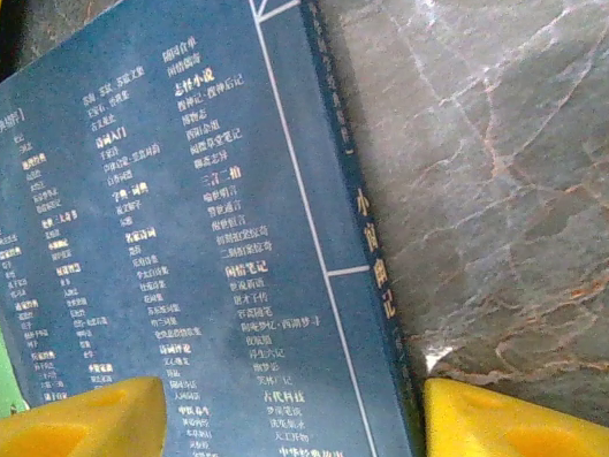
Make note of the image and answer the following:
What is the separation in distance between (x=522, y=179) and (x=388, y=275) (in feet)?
0.099

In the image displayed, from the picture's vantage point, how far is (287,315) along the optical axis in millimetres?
93

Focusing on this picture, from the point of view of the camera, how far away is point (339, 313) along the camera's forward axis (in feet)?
0.285

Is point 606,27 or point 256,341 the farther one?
point 256,341

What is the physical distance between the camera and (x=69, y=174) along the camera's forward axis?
0.374 ft

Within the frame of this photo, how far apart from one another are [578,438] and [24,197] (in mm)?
139

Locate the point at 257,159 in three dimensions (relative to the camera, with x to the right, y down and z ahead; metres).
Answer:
(-0.009, -0.014, 0.088)

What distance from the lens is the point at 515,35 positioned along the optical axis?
0.235ft

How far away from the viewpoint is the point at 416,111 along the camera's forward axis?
81 mm

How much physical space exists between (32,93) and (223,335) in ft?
0.262

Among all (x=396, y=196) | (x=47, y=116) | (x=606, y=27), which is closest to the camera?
(x=606, y=27)

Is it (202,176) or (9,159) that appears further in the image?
(9,159)

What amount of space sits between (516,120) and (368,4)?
0.033 m

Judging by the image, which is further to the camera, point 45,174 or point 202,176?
point 45,174

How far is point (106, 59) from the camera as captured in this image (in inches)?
3.96

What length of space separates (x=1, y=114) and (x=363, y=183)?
103 mm

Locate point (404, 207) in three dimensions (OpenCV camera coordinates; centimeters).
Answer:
(1.9, -0.4, 8.6)

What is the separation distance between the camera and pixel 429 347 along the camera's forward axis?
8.9 centimetres

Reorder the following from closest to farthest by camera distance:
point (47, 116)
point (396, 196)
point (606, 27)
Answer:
point (606, 27)
point (396, 196)
point (47, 116)

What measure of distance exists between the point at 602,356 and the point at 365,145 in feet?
0.177

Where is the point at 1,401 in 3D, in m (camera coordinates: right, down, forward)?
(-0.108, 0.062, 0.156)

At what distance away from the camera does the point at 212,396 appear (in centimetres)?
10.7

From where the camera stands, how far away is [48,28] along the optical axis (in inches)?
4.85
